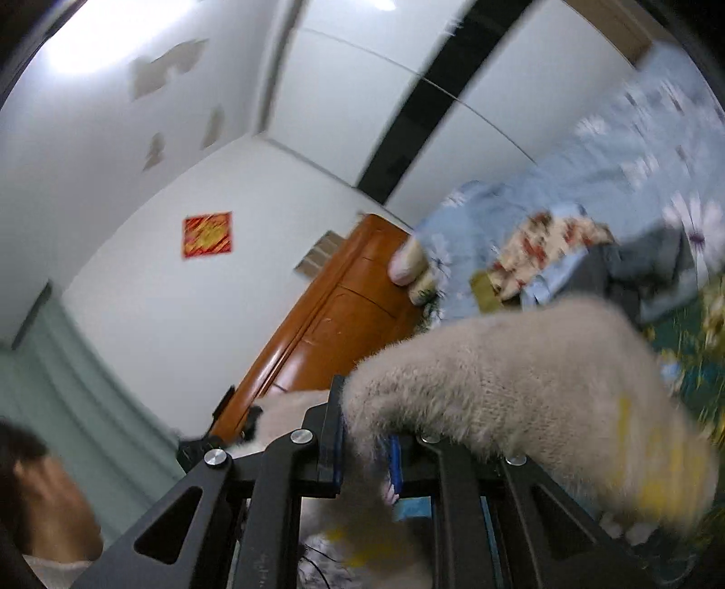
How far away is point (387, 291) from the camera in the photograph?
5.355 feet

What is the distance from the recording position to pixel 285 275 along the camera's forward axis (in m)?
1.663

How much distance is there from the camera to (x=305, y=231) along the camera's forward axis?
1.834 metres

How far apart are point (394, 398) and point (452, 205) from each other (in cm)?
136.5

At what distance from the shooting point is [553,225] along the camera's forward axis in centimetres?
54.0

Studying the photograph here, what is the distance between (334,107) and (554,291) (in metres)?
1.898

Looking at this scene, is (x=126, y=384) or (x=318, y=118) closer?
(x=126, y=384)

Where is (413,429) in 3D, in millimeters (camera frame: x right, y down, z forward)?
(16, 37, 81)

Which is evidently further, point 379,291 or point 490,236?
point 379,291

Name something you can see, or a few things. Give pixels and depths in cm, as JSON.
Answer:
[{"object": "sweater", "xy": [521, 376], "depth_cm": 7.7}, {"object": "wooden headboard", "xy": [335, 313], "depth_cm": 148.7}]

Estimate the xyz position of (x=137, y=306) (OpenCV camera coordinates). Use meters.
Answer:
(-1.324, -0.034, 1.264)

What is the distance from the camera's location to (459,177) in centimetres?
164.6

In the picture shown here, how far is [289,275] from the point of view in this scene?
1670 millimetres

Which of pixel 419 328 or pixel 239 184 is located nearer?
pixel 419 328

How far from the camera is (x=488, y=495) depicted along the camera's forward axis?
2.51 inches

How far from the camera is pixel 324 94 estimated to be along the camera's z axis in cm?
152.8

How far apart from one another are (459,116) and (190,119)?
6.024ft

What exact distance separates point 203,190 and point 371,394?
2.195 m
